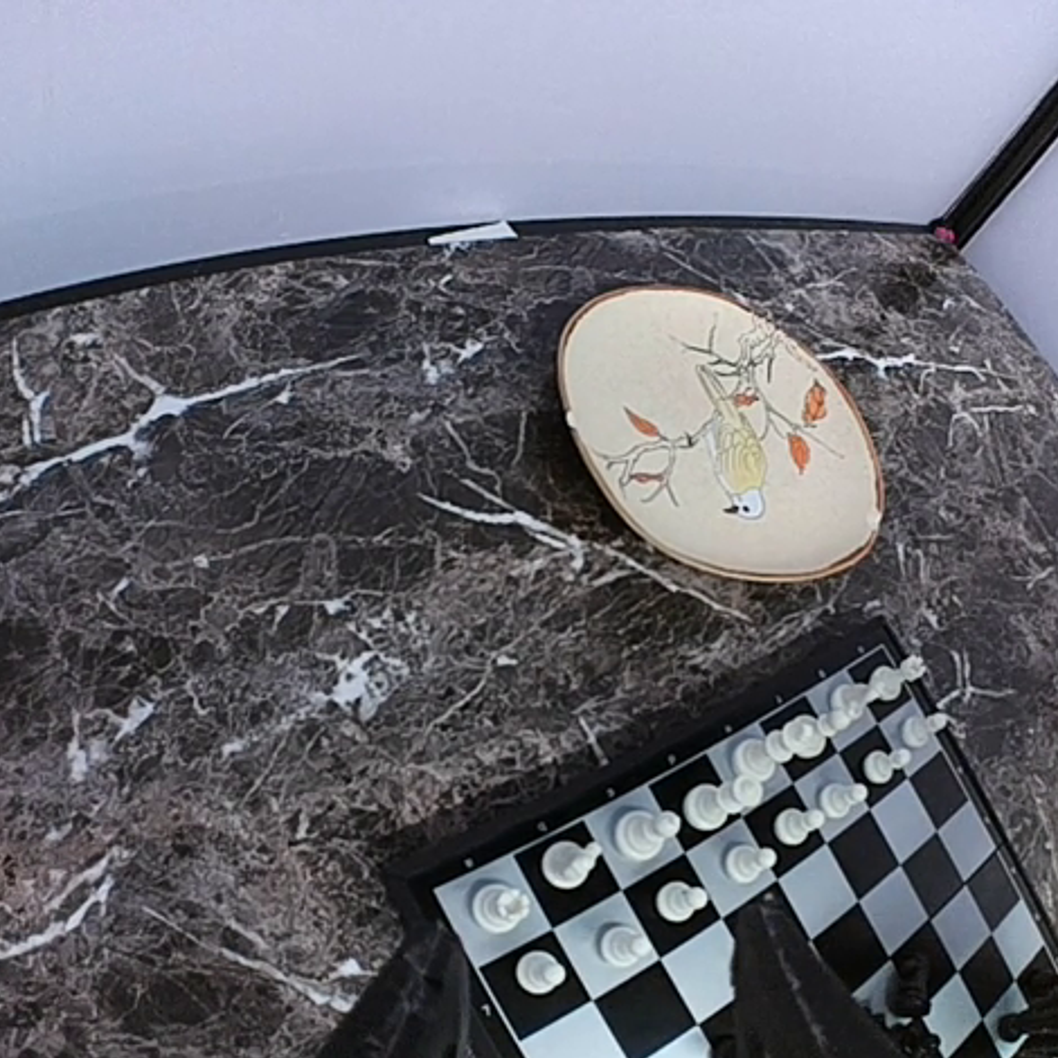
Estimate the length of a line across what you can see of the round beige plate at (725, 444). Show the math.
Real size ≈ 19.7 cm
Edge pixels: (587, 306), (847, 566)
Size in pixels = √((847 − 587)² + (566 − 306)²) = 368 px
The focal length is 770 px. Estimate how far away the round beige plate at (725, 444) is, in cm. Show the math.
Distance = focal length × real size ÷ size in pixels = 770 × 19.7 ÷ 368 = 41.2 cm
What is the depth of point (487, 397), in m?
0.39
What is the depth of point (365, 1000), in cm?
7.1
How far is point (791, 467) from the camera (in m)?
0.43
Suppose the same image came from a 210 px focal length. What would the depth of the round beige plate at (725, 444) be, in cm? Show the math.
Distance = focal length × real size ÷ size in pixels = 210 × 19.7 ÷ 368 = 11.2 cm
